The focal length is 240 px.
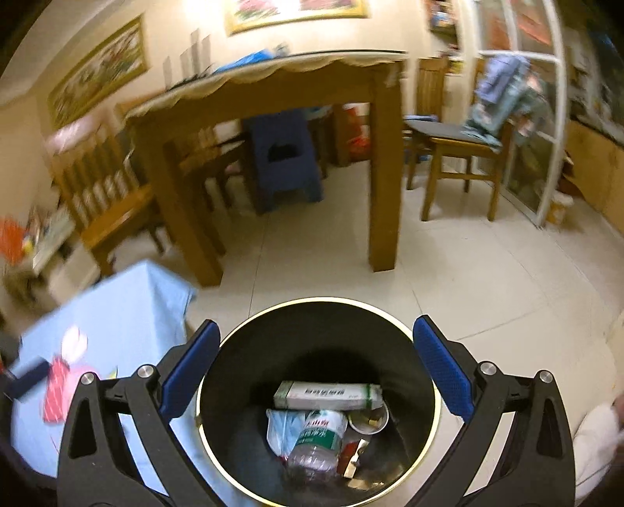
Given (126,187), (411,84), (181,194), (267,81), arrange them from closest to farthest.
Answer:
(267,81) → (181,194) → (126,187) → (411,84)

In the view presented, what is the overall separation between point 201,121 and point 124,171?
72.6cm

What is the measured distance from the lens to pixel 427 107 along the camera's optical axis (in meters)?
1.39

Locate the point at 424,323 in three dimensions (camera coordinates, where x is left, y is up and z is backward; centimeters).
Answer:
(-4.8, -3.2, -9.5)

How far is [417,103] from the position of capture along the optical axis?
1.50m

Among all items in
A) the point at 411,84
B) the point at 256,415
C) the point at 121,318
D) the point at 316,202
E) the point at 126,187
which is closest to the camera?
the point at 121,318

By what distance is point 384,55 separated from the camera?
1.469 ft

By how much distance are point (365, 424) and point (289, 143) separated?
4.187 ft

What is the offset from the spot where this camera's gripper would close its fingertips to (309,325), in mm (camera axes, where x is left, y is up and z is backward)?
(10, -62, -178)

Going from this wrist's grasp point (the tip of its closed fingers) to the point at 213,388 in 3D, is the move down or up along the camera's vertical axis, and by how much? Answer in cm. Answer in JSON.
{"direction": "down", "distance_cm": 11.9}

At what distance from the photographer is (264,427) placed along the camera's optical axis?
0.985ft

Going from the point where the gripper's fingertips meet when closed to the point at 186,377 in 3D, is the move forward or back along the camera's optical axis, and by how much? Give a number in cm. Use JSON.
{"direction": "back", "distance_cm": 5.8}

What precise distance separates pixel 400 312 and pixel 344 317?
550mm

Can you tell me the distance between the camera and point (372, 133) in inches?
24.27

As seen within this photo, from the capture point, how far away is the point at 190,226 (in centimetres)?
77.2

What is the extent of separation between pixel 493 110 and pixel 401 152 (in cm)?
70.6

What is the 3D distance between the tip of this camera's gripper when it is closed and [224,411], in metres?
0.21

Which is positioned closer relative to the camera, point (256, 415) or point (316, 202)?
point (256, 415)

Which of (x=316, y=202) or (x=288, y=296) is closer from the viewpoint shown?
(x=288, y=296)

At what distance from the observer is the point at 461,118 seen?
138.8cm

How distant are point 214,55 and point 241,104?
174.3cm

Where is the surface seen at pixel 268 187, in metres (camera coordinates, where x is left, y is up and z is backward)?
(0.269, 0.358, -1.312)

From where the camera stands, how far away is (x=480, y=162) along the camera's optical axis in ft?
4.33

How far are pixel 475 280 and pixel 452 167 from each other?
1.22 m

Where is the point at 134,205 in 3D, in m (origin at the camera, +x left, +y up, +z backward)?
(0.700, 0.176, -0.722)

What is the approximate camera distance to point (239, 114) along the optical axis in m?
0.55

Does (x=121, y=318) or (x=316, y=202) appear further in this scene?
(x=316, y=202)
